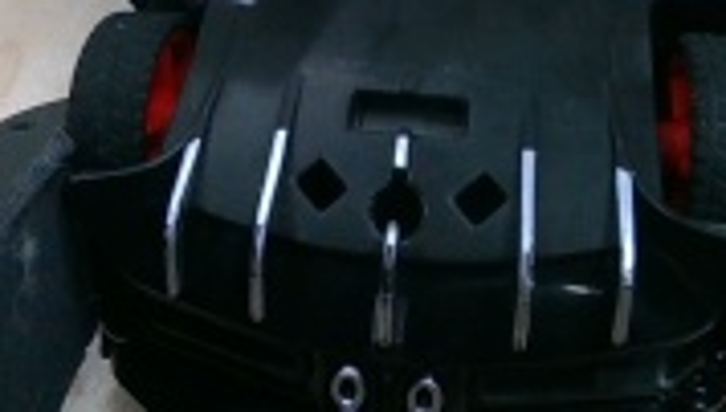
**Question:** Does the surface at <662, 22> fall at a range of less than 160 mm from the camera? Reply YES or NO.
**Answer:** YES

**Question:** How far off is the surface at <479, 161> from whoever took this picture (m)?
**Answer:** 0.073 m

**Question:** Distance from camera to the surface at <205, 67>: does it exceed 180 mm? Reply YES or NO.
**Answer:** NO

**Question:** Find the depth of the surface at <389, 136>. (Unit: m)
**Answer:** 0.074 m

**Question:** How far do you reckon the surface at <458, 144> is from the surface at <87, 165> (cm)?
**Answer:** 3.4 cm

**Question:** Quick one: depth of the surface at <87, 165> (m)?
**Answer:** 0.080 m

